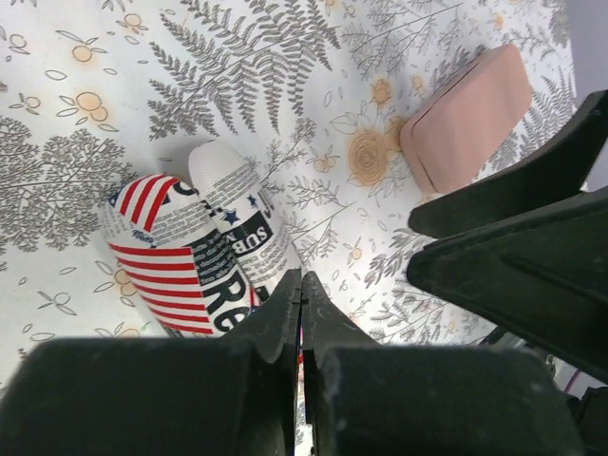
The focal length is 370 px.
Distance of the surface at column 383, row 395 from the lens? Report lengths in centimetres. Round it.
3 centimeters
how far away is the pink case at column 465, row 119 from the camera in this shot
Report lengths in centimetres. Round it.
32 centimeters
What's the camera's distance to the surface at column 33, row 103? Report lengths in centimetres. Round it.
18 centimeters
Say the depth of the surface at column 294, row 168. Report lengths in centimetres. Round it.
26 centimeters
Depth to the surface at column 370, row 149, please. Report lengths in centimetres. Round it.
30 centimeters
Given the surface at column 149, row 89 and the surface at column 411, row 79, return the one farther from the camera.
the surface at column 411, row 79
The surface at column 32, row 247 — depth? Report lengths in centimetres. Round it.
19 centimeters
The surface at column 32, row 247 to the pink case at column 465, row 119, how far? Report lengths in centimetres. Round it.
32 centimeters
